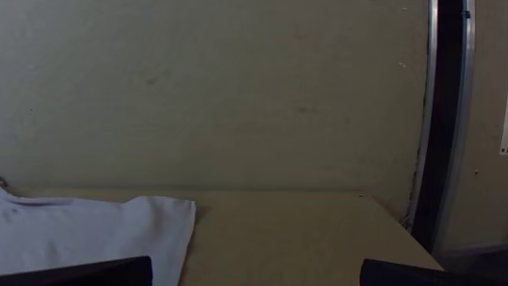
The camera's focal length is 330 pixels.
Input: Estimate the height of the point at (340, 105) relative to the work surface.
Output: 15.2 cm
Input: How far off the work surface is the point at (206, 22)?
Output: 28.3 cm
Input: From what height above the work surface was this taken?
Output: 20.2 cm
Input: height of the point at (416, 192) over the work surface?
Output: 0.0 cm
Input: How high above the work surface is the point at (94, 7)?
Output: 32.2 cm
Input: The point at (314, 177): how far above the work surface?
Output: 2.1 cm
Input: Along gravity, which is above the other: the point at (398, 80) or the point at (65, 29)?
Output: the point at (65, 29)
